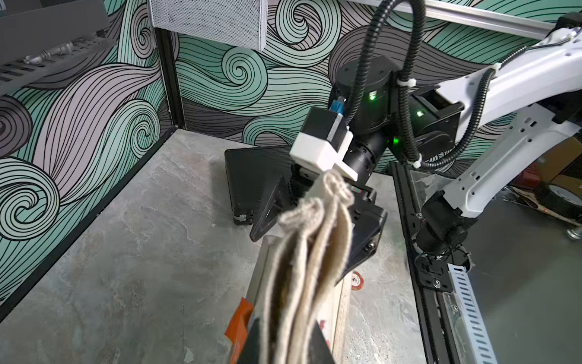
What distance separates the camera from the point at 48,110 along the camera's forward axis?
452 mm

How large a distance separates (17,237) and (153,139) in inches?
15.10

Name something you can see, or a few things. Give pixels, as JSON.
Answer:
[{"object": "orange tag", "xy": [239, 320]}]

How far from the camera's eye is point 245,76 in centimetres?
73.9

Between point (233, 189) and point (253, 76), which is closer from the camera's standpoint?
point (233, 189)

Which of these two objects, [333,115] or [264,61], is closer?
[333,115]

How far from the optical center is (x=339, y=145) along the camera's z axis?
0.217 metres

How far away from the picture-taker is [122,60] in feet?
1.951

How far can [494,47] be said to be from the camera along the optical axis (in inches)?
23.51

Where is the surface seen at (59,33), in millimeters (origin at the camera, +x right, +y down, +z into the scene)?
(-286, -172, 304)

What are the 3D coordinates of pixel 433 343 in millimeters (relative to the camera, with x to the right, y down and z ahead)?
(257, 272, 454)

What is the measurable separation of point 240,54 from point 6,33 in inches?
20.17

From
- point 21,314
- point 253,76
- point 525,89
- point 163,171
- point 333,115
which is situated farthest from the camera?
point 253,76

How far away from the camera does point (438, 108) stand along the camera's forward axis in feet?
1.024

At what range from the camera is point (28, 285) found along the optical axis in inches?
17.54

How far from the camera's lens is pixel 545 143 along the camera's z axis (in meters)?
0.392

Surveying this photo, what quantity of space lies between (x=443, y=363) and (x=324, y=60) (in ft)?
2.189

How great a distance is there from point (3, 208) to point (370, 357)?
66.3 cm
